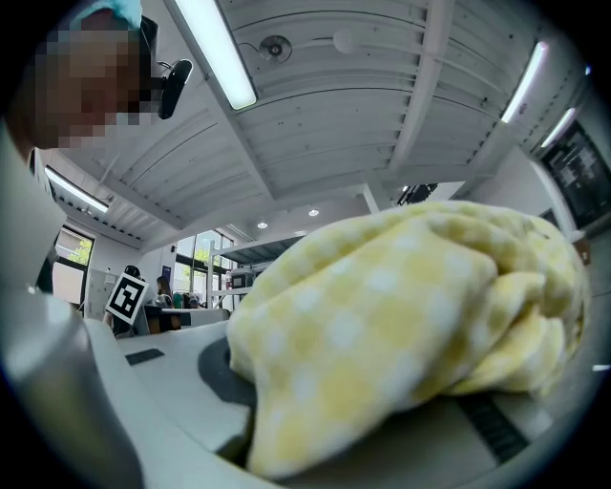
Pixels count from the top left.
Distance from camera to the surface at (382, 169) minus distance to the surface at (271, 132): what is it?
About 0.71 meters

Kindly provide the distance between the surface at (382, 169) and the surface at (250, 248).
About 2.26 meters

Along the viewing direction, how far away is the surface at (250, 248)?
About 1.42 meters

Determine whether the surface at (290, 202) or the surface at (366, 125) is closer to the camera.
The surface at (366, 125)

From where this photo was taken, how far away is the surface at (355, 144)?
About 1.58 meters

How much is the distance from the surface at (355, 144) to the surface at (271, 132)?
About 1.04 meters

